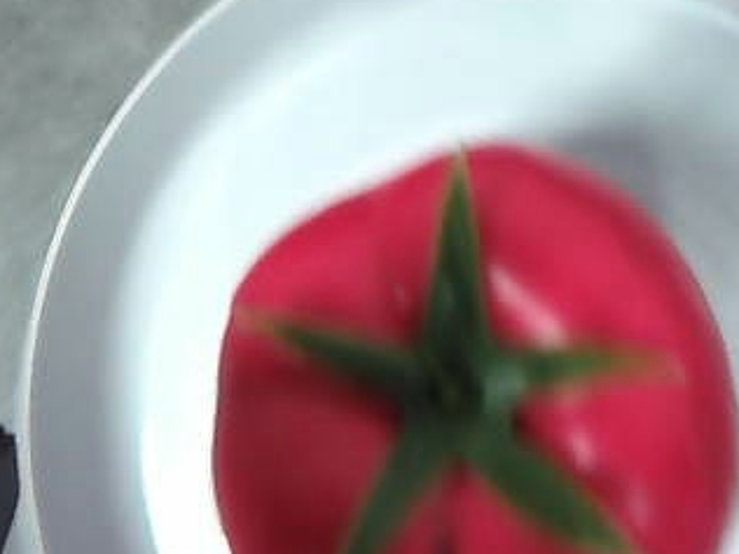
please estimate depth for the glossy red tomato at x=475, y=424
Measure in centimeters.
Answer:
13.6
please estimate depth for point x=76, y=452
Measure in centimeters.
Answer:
20.8
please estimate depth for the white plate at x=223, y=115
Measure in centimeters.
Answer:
20.5
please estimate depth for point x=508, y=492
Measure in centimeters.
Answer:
13.3
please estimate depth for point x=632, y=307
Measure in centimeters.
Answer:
13.8
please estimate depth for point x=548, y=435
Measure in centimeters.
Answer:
13.6
